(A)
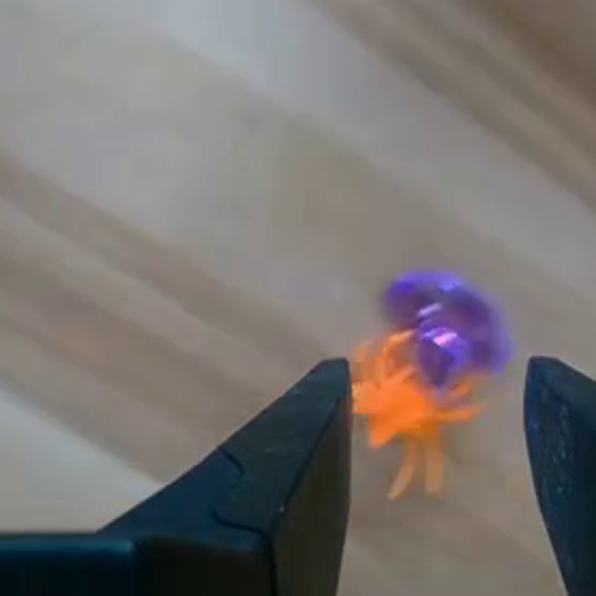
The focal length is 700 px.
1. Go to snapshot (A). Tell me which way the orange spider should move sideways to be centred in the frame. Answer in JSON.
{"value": "left"}
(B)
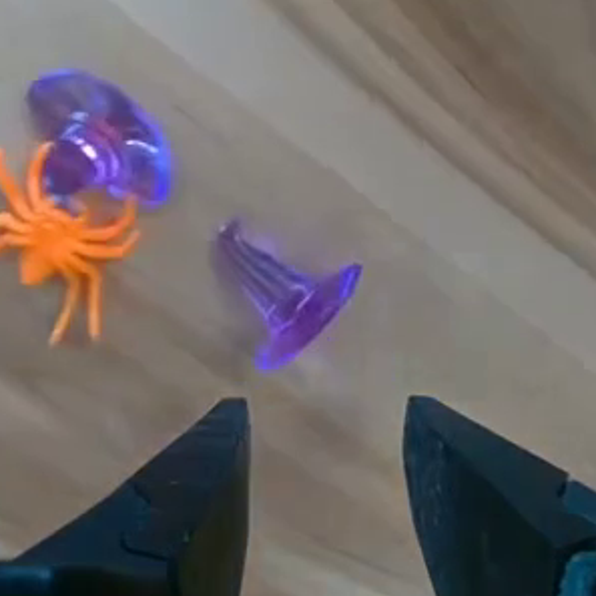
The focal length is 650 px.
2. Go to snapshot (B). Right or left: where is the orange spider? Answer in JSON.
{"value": "left"}
